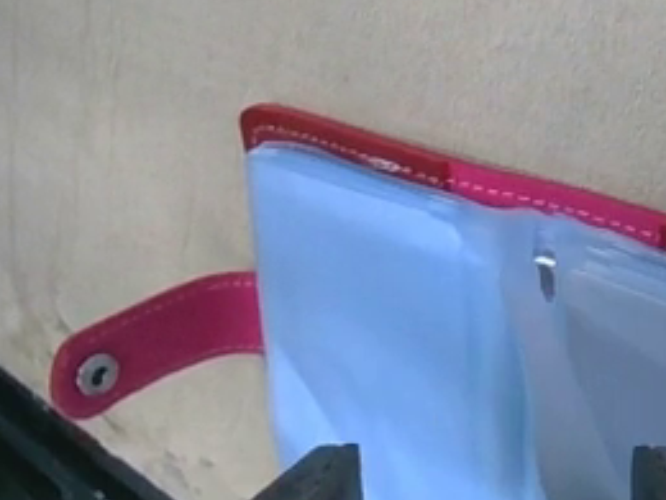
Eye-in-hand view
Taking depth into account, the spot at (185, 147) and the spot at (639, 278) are 0.129 m apart.
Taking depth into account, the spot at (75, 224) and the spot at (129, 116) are 0.053 m apart.
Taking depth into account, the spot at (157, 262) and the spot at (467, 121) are 0.124 m apart.
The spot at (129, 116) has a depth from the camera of 0.278 m.
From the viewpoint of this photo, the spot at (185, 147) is 0.263 m away.
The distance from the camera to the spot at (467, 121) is 0.193 m.
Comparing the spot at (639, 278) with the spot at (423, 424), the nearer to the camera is the spot at (639, 278).
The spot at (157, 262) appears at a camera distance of 0.294 m.
